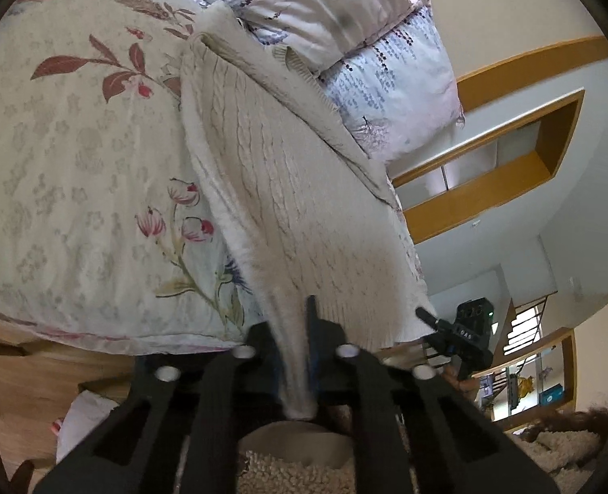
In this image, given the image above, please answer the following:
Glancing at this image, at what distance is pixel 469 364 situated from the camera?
11.62 inches

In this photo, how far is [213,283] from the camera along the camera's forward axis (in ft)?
0.345

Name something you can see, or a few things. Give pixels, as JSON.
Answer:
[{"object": "floral bedspread", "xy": [75, 161]}, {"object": "cream cable-knit sweater", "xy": [282, 182]}, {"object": "fleece sleeve", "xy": [294, 476]}]

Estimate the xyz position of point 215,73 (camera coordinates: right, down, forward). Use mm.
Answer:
(-71, -141, 155)

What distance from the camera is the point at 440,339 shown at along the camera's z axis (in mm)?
349

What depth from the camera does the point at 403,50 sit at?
1.312 feet

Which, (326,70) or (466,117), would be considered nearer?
(326,70)

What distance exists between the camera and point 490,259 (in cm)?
364.5

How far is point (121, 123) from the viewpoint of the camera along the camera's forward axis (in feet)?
0.277

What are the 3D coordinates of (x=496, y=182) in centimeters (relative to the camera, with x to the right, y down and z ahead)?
(152.2, -49.5, 146.8)

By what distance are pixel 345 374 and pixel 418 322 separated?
32.3cm

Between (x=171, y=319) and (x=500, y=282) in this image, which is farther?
(x=500, y=282)

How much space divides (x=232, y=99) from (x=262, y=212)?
0.101m

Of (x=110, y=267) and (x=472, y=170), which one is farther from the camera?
(x=472, y=170)

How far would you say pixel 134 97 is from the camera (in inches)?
3.66

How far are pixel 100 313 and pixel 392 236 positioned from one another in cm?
45.9

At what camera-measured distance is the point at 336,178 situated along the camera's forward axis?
293 millimetres

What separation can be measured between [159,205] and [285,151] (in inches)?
5.31
